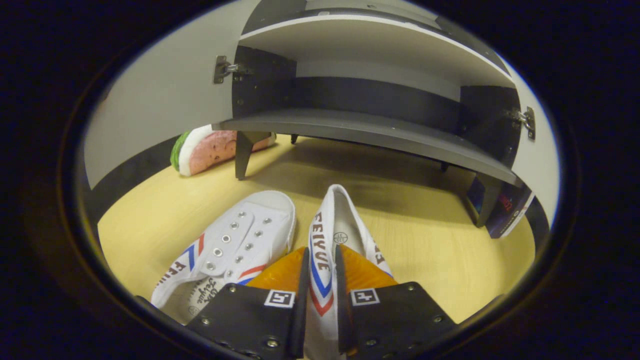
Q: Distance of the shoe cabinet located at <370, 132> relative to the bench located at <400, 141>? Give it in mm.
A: 34 millimetres.
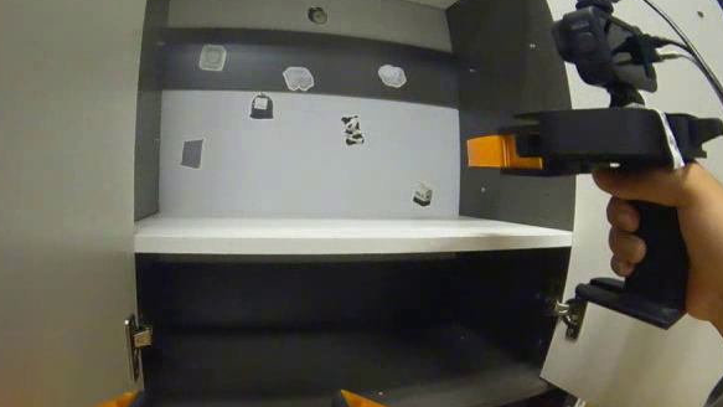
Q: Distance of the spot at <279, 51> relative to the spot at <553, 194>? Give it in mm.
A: 432 millimetres.
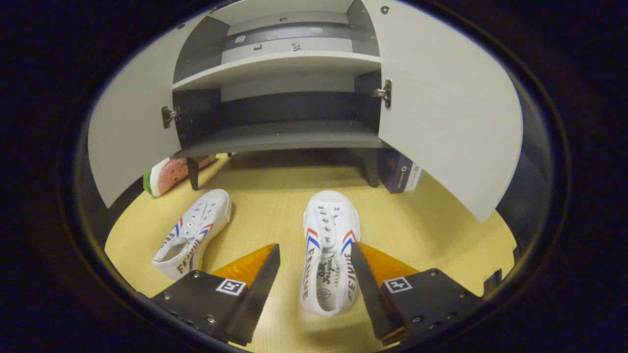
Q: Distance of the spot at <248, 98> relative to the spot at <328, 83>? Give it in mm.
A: 279 millimetres.
